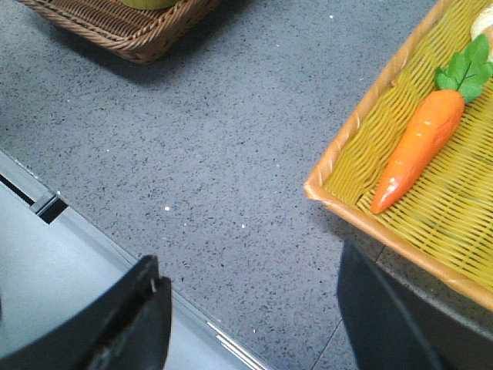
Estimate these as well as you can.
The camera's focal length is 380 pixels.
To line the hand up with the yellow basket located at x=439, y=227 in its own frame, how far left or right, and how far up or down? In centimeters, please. right: 16.0; down: 8.2
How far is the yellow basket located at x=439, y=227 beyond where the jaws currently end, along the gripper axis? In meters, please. 0.190
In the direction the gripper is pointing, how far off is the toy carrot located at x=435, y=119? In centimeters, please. 23.6
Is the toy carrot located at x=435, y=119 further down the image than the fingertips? no
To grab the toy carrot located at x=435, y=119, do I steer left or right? right
